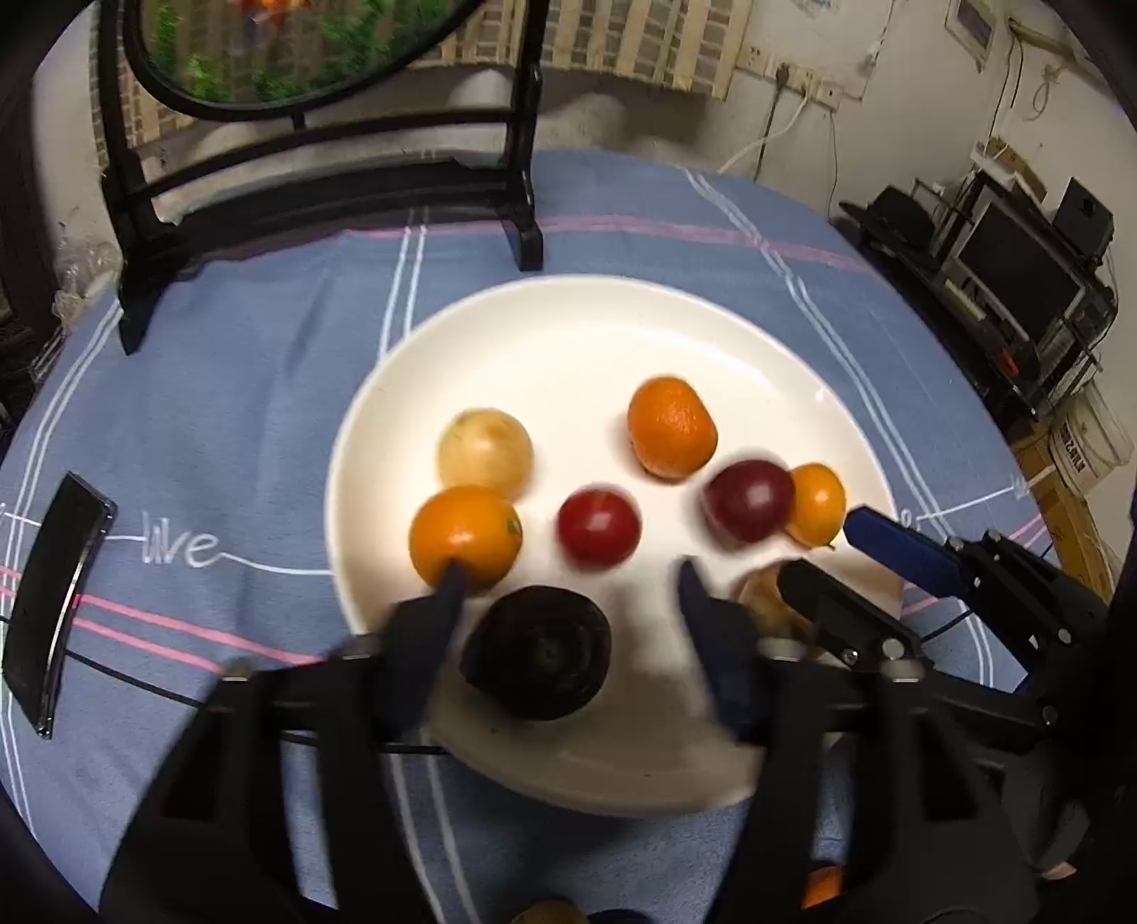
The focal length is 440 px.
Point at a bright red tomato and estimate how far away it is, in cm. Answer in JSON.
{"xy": [597, 521], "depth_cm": 14.4}
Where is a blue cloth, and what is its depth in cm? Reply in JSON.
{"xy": [207, 434], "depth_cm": 17.3}
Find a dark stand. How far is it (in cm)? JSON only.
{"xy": [511, 194], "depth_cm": 29.4}
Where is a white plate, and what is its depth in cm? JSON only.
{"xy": [558, 351], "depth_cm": 22.4}
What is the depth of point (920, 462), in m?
0.23
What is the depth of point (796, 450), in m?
0.21
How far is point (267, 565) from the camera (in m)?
0.15
